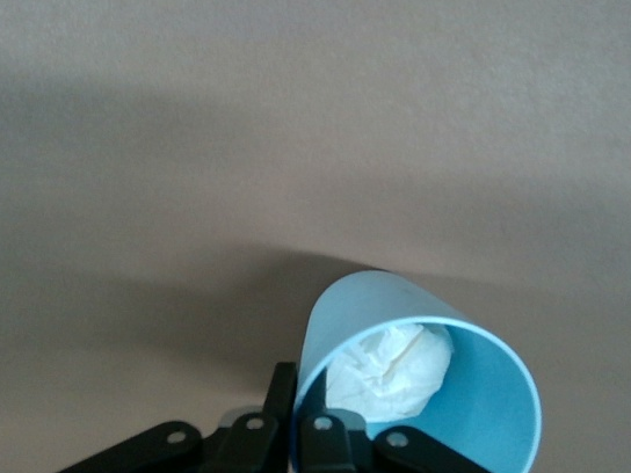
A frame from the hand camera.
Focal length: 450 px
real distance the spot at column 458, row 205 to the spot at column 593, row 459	0.17 metres.
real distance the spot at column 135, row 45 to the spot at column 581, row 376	0.26 metres.
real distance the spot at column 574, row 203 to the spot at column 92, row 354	0.23 metres.
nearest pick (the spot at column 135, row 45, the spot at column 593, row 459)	The spot at column 135, row 45.
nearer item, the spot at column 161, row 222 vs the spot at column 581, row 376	The spot at column 161, row 222.
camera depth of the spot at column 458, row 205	0.20 metres.
